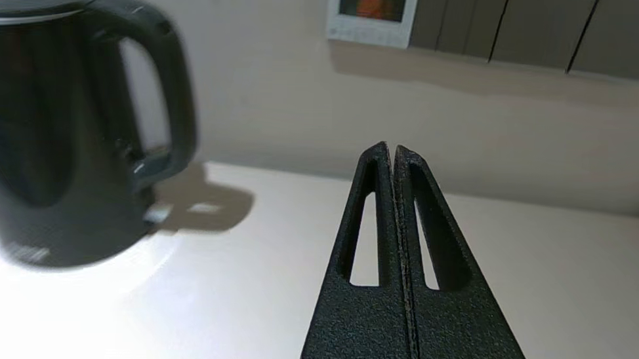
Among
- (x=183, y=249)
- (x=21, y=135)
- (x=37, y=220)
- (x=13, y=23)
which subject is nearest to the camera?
(x=13, y=23)

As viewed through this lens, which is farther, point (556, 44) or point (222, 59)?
point (222, 59)

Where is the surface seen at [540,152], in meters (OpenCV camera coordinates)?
(0.269, -0.032, 0.495)

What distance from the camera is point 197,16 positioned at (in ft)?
1.506

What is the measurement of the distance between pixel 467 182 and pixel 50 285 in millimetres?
458

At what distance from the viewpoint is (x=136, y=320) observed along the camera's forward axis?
369 mm

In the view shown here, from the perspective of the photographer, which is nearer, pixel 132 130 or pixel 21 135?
pixel 21 135

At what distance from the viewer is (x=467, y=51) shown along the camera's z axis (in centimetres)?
41.9

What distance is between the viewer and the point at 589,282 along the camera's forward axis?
1.389 ft

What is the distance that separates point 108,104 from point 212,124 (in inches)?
7.85

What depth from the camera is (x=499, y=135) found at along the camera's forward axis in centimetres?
49.0

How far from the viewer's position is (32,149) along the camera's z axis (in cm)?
32.9

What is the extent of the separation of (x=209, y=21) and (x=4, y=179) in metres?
0.239

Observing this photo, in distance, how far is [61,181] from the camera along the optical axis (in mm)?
352

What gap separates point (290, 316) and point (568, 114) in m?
0.374

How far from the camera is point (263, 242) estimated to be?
0.441 metres

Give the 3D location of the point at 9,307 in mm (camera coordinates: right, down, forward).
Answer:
(-254, 105, 373)

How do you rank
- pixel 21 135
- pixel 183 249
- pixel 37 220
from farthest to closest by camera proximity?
pixel 183 249, pixel 37 220, pixel 21 135

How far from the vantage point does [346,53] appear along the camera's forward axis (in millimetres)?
459

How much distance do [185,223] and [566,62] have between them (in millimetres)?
425

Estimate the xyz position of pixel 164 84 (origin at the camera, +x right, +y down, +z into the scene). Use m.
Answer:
(-0.115, -0.072, 0.328)

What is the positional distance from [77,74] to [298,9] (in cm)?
21.8

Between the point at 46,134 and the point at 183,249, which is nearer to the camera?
the point at 46,134
